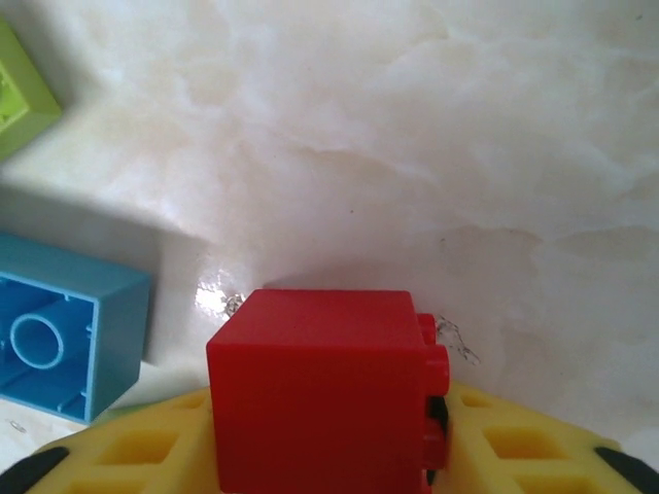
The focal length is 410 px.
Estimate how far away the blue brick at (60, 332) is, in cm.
9.3
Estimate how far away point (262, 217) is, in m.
0.10
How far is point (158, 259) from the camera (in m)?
0.10
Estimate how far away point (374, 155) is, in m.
0.09
